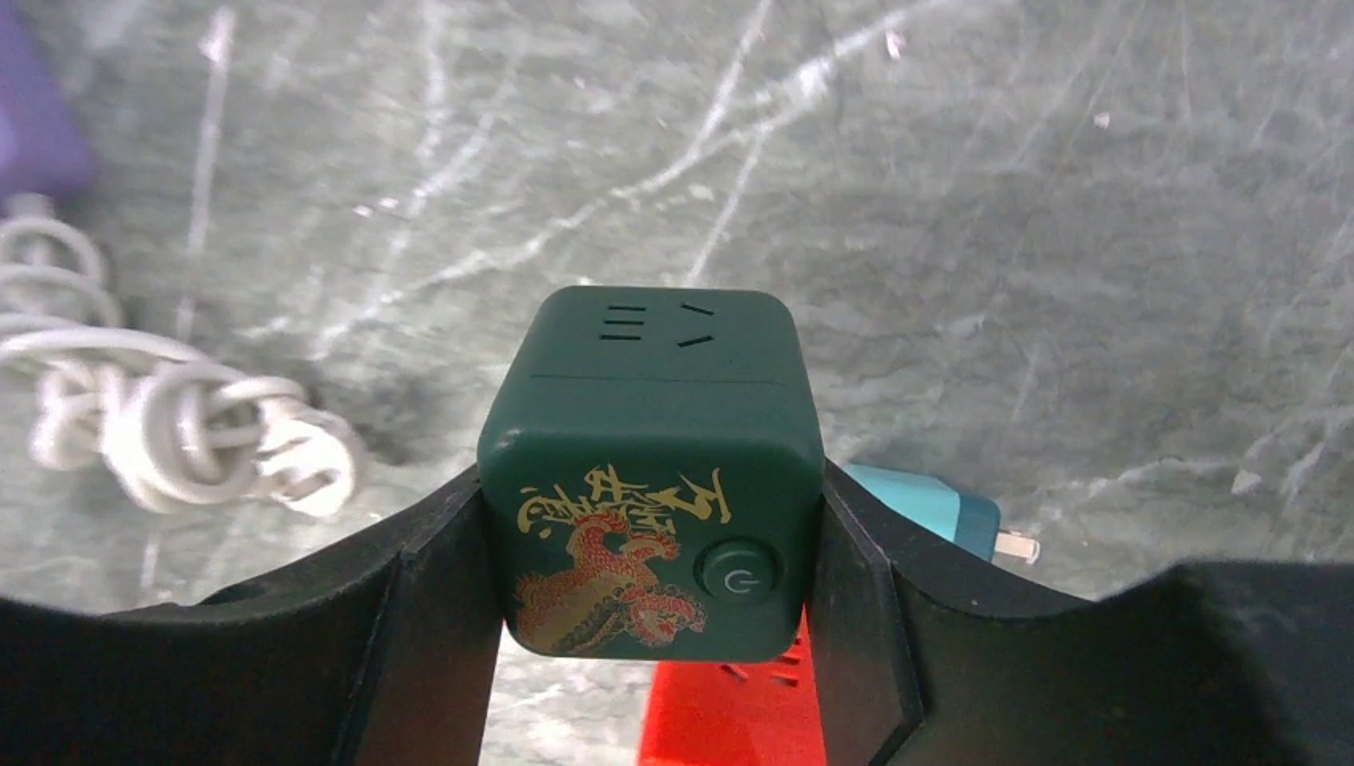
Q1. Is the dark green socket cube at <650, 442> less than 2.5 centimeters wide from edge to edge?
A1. No

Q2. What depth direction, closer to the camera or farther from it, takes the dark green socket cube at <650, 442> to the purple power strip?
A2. Farther

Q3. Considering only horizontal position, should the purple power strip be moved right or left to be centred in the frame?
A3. Right

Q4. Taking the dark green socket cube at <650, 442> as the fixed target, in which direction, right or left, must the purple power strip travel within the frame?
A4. Right

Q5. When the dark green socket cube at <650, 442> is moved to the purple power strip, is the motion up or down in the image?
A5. Up

